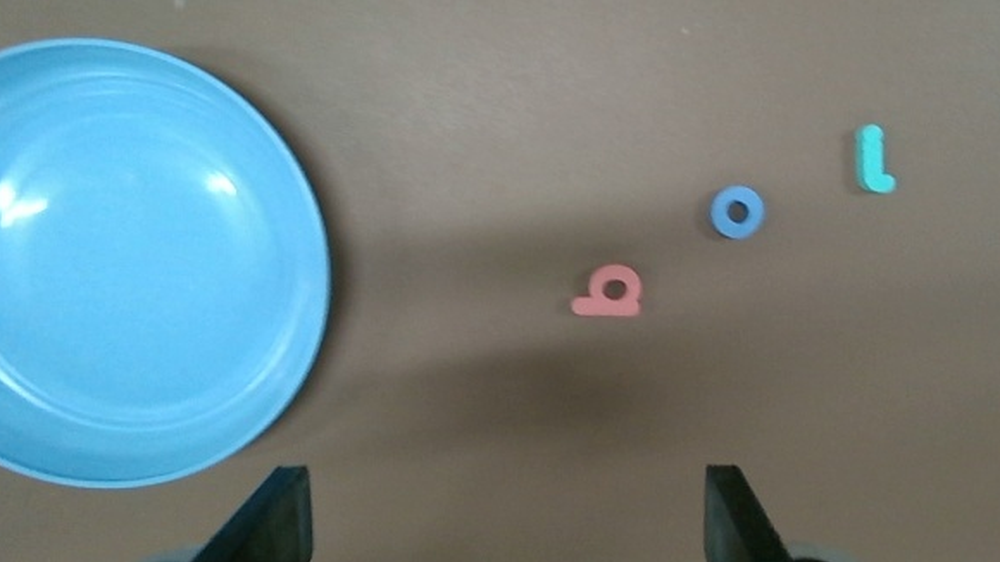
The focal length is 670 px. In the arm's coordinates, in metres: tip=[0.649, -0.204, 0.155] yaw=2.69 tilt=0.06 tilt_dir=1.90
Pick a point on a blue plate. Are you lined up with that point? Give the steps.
Blue plate: pixel (161, 245)
Going straight down, the gripper lands at: (517, 312)
Offset right in the picture ~ -0.163 m
Offset up in the picture ~ 0.039 m
Picture right, in the arm's axes = (cos(yaw), sin(yaw)) = (cos(2.69), sin(2.69)) = (-0.900, 0.436)
Picture up, in the arm's axes = (-sin(yaw), cos(yaw)) = (-0.436, -0.900)
Move = offset right * picture right + offset up * picture up = -0.163 * (-0.900, 0.436) + 0.039 * (-0.436, -0.900) = (0.130, -0.106) m
Goal = tip + move = (0.649, -0.204) + (0.130, -0.106) = (0.779, -0.310) m
Length of the move = sqrt(0.130**2 + (-0.106)**2) = 0.168 m
Lined up (within 0.02 m)? 0.168 >= 0.02, so no
